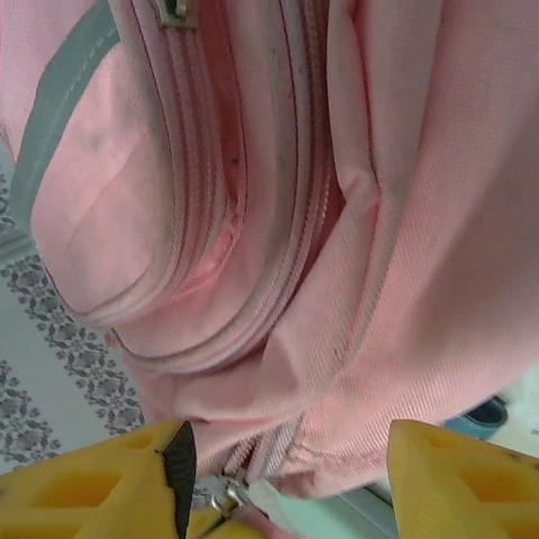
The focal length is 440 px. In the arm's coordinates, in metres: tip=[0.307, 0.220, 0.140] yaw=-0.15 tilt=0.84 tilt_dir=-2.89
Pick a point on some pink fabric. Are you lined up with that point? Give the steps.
Pink fabric: pixel (377, 225)
Where the gripper would land, going straight down: (425, 310)
Offset right in the picture ≈ -0.016 m
Offset up in the picture ≈ 0.023 m
Picture right, in the arm's axes = (cos(yaw), sin(yaw)) = (cos(-0.15), sin(-0.15)) = (0.989, -0.149)
Picture up, in the arm's axes = (-sin(yaw), cos(yaw)) = (0.149, 0.989)
Move = offset right × picture right + offset up × picture up = -0.016 × (0.989, -0.149) + 0.023 × (0.149, 0.989) = (-0.012, 0.025) m
New position = tip + move = (0.307, 0.220) + (-0.012, 0.025) = (0.295, 0.245) m
Distance to move = √((-0.012)² + 0.025²) = 0.028 m
Lined up (within 0.02 m)? 0.028 ≥ 0.02, so no
